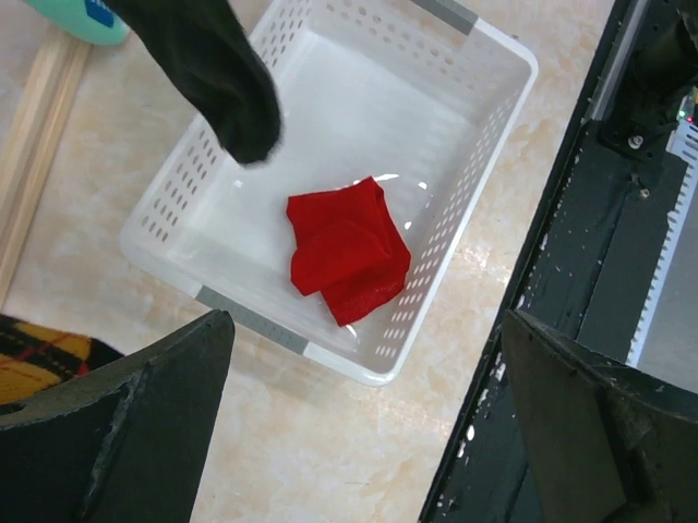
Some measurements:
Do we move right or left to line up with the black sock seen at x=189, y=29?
left
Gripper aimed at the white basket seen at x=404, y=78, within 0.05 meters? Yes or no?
No
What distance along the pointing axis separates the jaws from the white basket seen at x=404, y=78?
34.2 centimeters forward.
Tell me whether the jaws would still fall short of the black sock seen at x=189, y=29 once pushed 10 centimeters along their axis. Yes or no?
No
